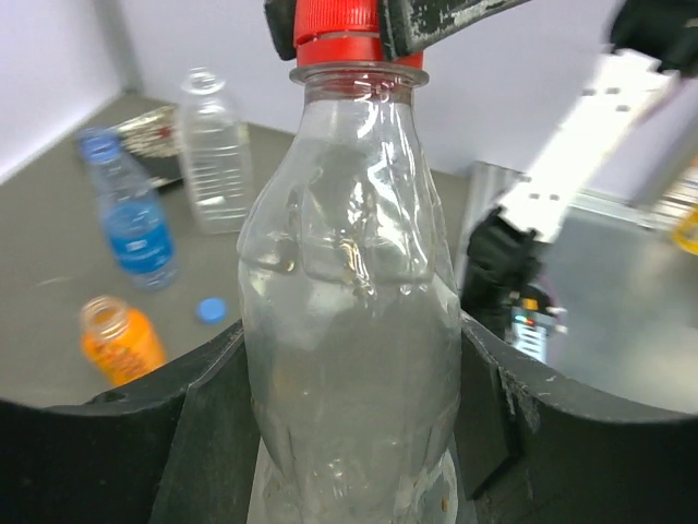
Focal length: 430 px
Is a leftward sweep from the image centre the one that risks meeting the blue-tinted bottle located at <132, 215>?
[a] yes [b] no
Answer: a
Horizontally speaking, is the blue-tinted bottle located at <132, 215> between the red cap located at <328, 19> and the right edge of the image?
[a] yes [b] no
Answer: b
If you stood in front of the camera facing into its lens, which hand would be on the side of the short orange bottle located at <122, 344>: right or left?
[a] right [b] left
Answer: a
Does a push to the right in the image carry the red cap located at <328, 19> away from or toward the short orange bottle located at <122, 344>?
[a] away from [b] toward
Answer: a
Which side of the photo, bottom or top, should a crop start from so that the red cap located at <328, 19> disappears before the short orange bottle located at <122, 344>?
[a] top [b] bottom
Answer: a
